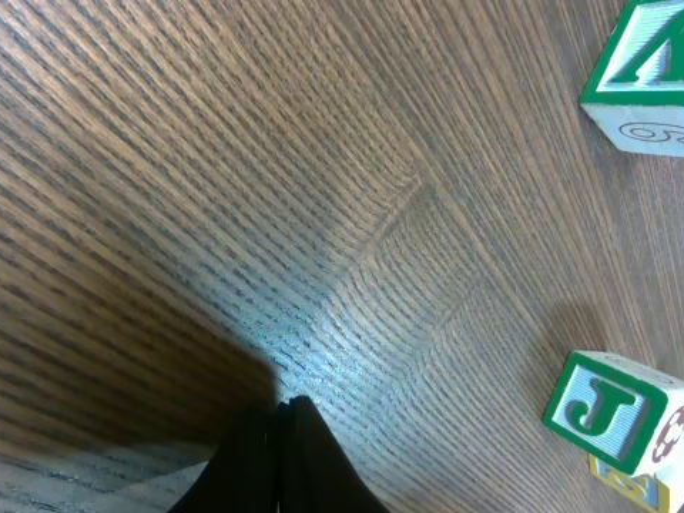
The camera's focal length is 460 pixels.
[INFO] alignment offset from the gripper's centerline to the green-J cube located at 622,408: Right: 11 cm, then down: 3 cm
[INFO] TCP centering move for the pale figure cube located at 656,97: Right: 9 cm, then up: 6 cm
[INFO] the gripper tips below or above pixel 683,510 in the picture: Above
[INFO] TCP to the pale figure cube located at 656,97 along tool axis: 4 cm
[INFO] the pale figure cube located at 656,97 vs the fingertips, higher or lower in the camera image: Higher
